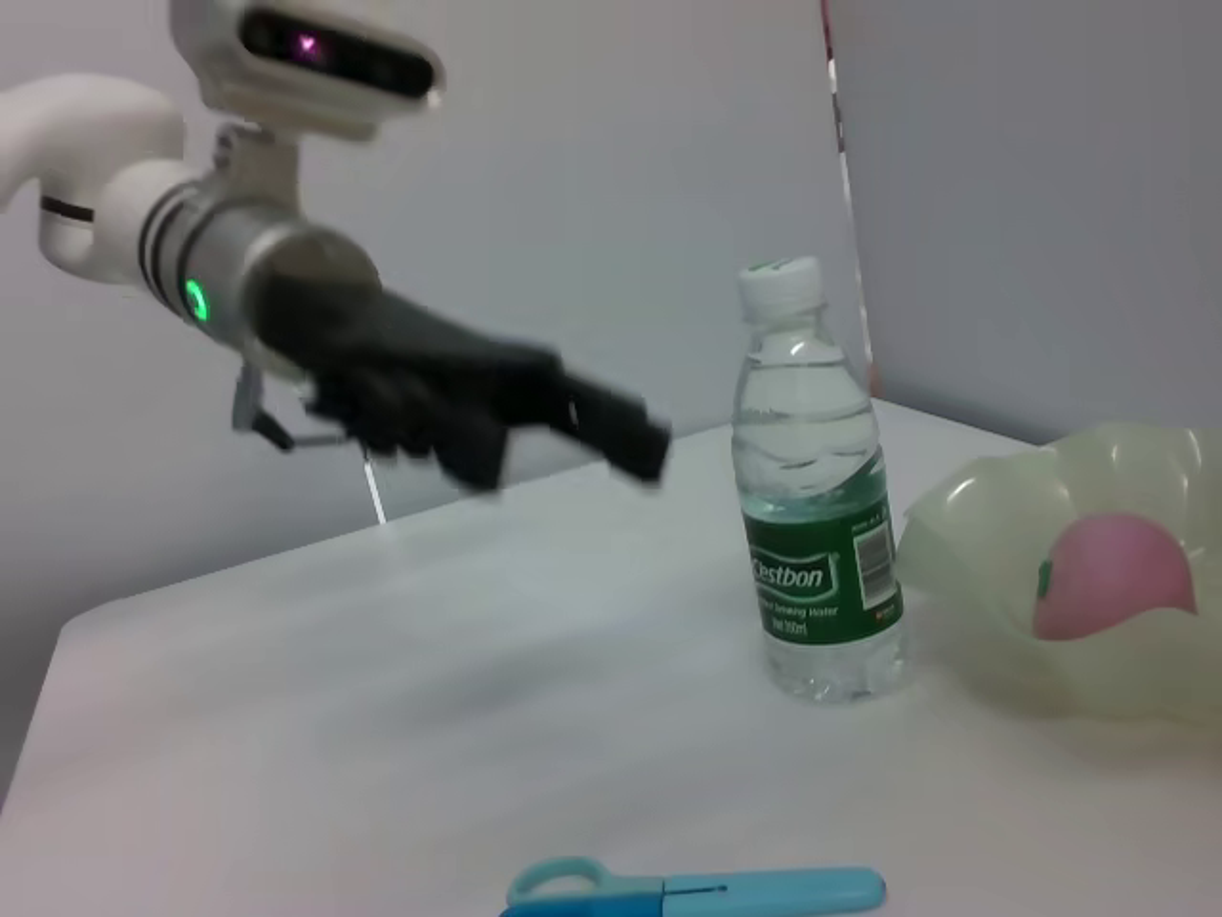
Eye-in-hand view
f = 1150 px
(1) Give me the depth of the bottle.
Solution: 0.446 metres
(2) Not the length, the width: how wide is the bottle?
Solution: 0.058 metres
(3) Give an estimate of the overall length of the bottle.
Solution: 0.178 metres
